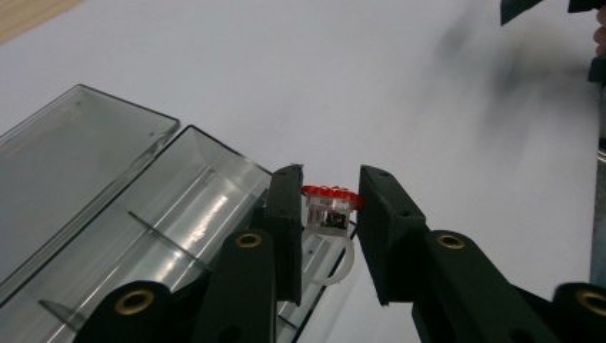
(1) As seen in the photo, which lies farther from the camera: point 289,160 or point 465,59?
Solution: That's point 465,59.
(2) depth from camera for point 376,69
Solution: It's about 0.308 meters away.
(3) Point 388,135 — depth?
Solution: I'd say 0.269 meters.
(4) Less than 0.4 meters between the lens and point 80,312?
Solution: yes
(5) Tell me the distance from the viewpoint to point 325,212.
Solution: About 0.088 meters from the camera.
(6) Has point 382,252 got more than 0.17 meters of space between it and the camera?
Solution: no
